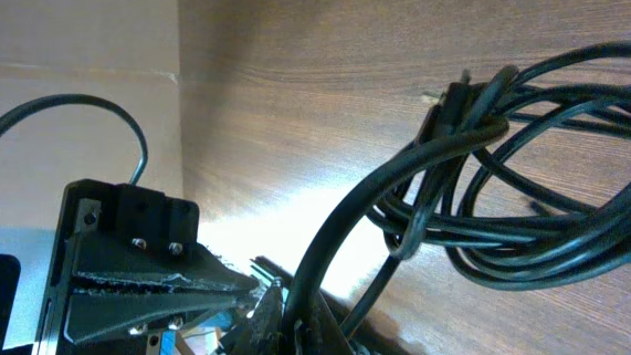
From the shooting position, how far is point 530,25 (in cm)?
30.9

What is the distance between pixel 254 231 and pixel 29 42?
0.565m

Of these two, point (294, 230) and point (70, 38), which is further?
point (70, 38)

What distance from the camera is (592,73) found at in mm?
284

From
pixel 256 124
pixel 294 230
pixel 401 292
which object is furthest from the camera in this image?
pixel 256 124

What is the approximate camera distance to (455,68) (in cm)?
36.1

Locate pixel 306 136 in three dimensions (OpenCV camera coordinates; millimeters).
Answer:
(-14, -61, 540)

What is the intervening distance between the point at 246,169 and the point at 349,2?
1.168 ft

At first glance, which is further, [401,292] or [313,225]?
[313,225]

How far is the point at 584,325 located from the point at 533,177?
130 mm

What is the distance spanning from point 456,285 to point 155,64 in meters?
0.775

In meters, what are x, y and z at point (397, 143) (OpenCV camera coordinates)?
(0.095, -0.040, 0.424)

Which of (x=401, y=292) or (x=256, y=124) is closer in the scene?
(x=401, y=292)

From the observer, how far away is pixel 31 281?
0.149m

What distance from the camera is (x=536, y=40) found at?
1.009 feet

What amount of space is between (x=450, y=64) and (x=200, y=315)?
0.329 m

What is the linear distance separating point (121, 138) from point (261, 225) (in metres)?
0.419

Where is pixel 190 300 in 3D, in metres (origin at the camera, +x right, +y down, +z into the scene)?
(-0.049, 0.048, 0.137)

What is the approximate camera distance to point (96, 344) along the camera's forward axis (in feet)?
0.515

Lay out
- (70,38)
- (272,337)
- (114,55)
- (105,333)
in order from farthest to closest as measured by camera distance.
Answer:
1. (114,55)
2. (70,38)
3. (105,333)
4. (272,337)

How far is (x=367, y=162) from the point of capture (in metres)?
0.460

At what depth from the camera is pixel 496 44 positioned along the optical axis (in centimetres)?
33.1

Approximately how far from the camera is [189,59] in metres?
0.806
